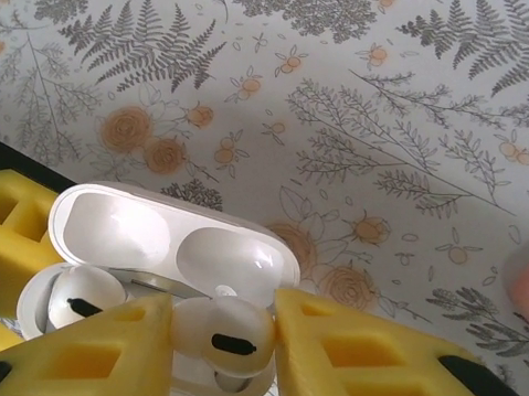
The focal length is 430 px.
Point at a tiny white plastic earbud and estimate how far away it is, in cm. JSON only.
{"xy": [86, 290], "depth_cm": 9.0}
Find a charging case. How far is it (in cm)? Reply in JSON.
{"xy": [158, 242], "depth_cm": 10.1}
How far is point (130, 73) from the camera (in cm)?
35.1
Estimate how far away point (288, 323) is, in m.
0.075
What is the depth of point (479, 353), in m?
0.214
